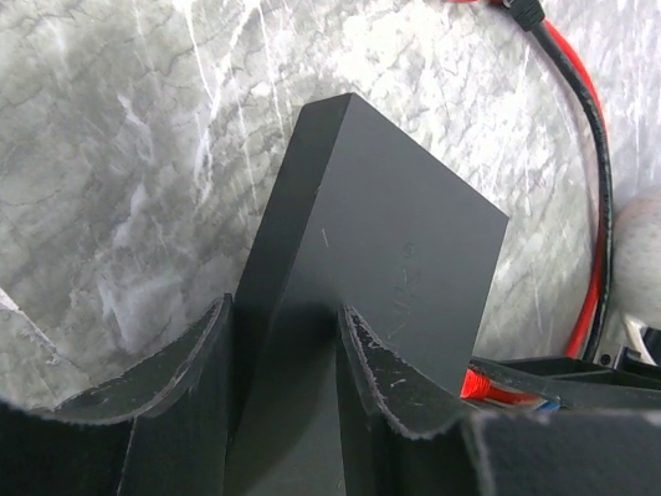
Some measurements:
How far away does pixel (416, 193) sit from the point where this was shot in cm? Return JSON. -> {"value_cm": 17.0}
Who is nearer to the camera, pixel (19, 169) or pixel (314, 202)? Return JSON. -> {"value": "pixel (19, 169)"}
How far into the scene is pixel (326, 70), counting from the camera in cm? Return JSON. -> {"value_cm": 17.4}
what depth is pixel (150, 293) at
I need it in cm. Return JSON. -> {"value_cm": 13.8}
What is the distance between the camera and pixel (45, 257) in cm? Return JSON. -> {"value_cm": 12.0}
